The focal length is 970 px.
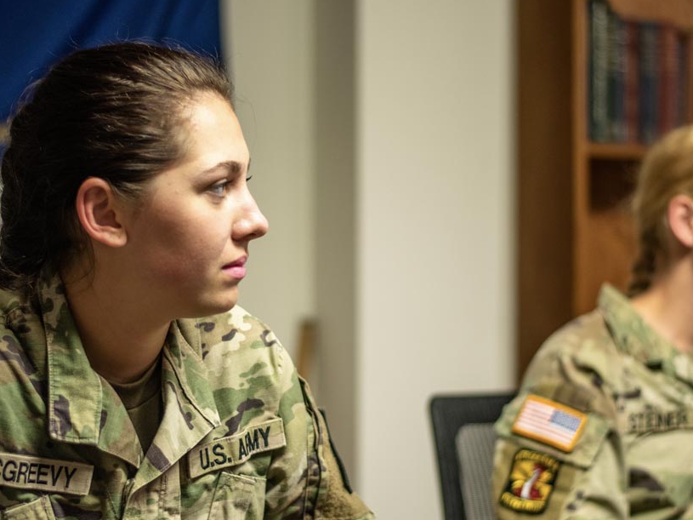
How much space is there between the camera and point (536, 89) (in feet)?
8.44

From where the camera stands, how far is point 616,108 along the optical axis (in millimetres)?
2484

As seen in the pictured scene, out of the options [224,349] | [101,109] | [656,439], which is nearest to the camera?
[101,109]

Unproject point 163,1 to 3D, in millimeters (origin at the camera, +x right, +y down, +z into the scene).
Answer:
(-467, -661, 2497)

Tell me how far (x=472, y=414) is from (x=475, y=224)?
38.2 inches

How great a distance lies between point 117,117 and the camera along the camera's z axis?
1140 millimetres

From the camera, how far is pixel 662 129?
2.54 metres

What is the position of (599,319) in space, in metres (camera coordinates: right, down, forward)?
(0.47, 0.11, 1.79)

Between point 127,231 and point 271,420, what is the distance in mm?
337

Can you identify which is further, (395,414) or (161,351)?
(395,414)

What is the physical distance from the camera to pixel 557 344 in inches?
68.4

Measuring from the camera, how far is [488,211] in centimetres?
266

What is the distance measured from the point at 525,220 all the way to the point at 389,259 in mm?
384

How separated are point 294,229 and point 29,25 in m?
0.89

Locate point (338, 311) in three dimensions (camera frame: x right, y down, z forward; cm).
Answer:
(-2, 14, 265)

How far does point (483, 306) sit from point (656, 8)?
36.5 inches

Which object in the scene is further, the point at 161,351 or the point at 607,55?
the point at 607,55

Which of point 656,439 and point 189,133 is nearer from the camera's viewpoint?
point 189,133

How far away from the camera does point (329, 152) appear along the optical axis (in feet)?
8.88

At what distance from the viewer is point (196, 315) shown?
1.20m

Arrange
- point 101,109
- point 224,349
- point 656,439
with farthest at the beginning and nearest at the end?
point 656,439 > point 224,349 > point 101,109

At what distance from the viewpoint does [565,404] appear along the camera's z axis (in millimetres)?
1643

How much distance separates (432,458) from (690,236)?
1088 mm
